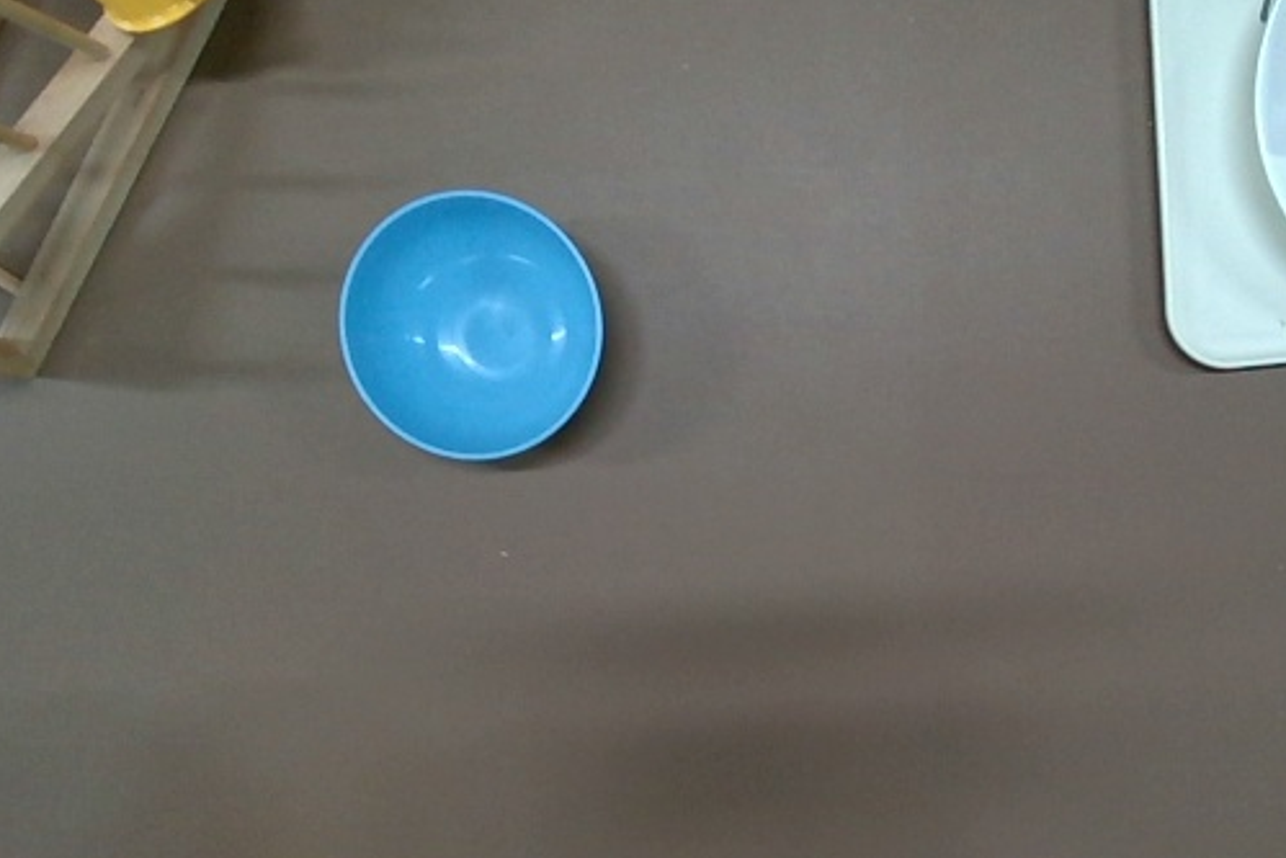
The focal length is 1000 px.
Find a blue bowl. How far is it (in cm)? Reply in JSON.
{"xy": [472, 305], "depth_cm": 54.3}
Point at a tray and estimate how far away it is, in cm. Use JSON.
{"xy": [1251, 300], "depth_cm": 54.5}
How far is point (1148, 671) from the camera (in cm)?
56.9
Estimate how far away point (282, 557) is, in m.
0.572
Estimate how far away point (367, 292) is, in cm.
51.2
